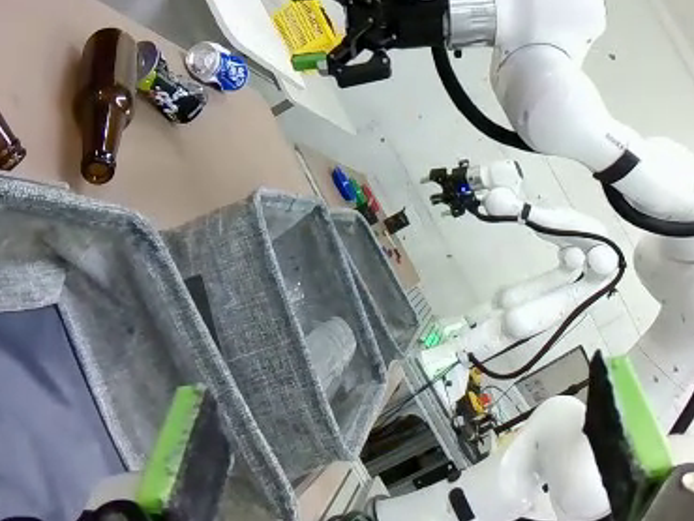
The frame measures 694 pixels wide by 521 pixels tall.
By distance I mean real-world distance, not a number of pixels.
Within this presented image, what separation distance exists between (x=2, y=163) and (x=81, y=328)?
114mm

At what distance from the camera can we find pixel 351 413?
24.79 inches

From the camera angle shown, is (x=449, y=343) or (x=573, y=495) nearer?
(x=573, y=495)

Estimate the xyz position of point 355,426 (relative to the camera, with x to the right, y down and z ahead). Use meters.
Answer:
(0.007, 0.146, 0.584)

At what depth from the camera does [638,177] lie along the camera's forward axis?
0.61 meters

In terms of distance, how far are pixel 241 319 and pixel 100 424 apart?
131 millimetres

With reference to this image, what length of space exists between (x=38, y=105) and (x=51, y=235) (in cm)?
15.8

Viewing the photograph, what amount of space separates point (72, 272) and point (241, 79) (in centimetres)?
62.7

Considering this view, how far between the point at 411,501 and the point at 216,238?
26.99 inches

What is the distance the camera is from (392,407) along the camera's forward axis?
203.1 centimetres

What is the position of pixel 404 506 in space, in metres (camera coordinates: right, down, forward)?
(0.086, 0.382, 1.004)

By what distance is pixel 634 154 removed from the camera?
60.1cm

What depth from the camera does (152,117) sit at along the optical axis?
70.2 cm

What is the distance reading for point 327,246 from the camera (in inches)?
29.33

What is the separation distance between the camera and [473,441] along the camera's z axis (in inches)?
82.46

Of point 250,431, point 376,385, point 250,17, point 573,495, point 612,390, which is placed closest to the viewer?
point 612,390

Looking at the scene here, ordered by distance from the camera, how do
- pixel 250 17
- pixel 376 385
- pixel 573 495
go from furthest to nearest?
pixel 250 17 > pixel 573 495 > pixel 376 385

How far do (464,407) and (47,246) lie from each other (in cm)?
191.8

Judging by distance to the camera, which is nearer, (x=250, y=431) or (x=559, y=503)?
(x=250, y=431)

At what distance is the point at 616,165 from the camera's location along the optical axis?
0.61 meters

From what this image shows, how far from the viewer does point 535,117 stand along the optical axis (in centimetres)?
61.6

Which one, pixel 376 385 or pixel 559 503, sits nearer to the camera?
pixel 376 385

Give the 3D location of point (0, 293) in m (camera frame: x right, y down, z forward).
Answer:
(-0.196, 0.021, 0.351)
